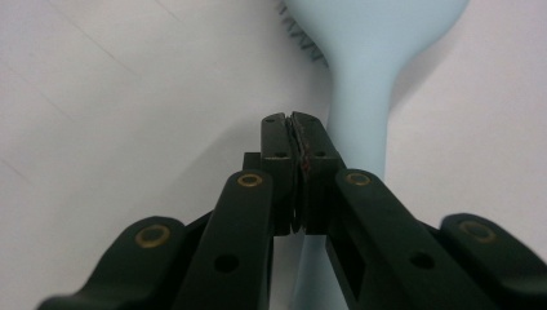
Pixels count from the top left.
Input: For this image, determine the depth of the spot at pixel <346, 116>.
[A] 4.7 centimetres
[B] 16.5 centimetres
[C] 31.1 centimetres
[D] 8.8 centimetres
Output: D
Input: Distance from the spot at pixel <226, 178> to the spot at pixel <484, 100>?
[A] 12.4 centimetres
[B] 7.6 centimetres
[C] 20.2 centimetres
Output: A
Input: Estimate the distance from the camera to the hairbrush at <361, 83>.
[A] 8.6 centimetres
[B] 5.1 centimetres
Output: A
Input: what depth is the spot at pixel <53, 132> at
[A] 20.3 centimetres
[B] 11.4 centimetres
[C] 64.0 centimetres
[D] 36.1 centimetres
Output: B
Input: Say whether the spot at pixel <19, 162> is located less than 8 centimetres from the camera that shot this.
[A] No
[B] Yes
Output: A
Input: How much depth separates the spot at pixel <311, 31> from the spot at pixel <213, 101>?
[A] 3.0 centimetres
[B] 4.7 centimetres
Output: A
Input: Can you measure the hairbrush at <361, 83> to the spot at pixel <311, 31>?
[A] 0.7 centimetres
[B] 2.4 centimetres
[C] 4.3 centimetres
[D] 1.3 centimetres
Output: B
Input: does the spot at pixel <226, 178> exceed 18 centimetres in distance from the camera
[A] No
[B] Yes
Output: A
